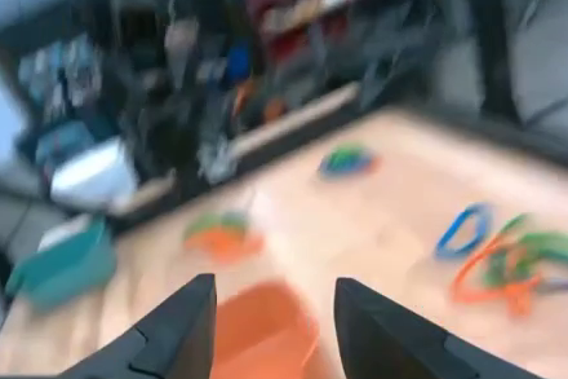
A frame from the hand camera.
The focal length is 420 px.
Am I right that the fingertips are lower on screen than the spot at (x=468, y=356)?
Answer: no
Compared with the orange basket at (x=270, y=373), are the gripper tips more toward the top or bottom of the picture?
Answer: top
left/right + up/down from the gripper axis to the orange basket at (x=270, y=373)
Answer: right by 0.015 m, then down by 0.194 m
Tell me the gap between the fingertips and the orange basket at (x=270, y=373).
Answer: 0.275 m
